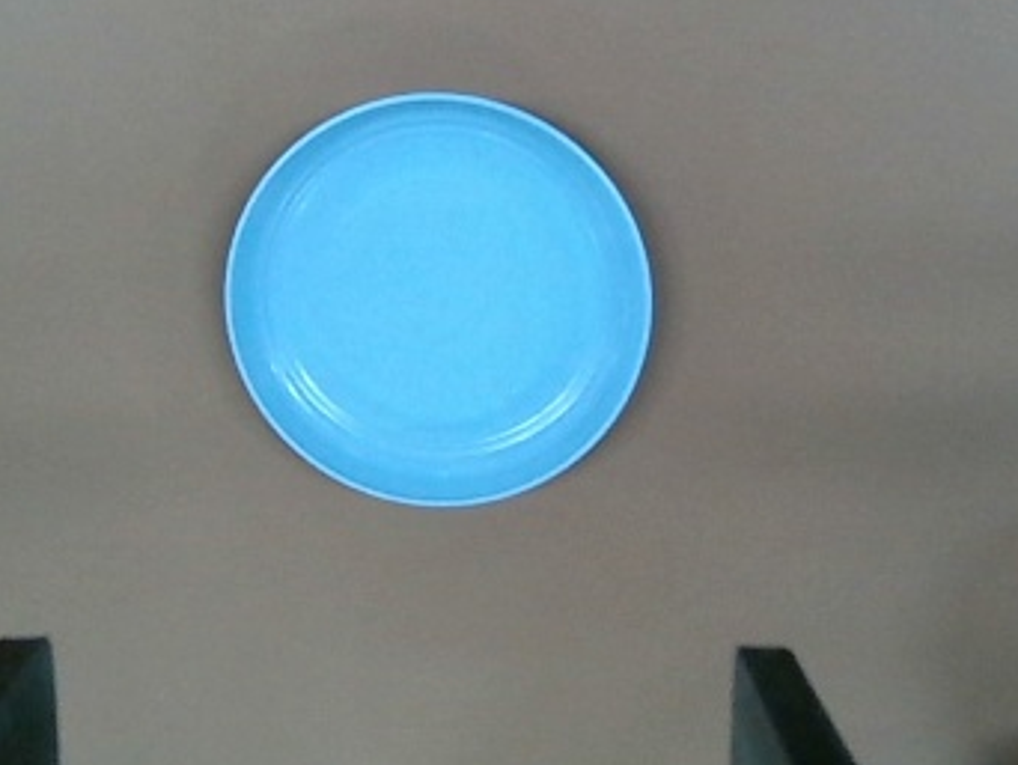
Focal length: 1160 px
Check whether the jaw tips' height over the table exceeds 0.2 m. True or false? true
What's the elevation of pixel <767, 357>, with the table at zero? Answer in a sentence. Its height is 0.000 m.
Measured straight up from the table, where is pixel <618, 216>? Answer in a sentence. Its height is 0.018 m.
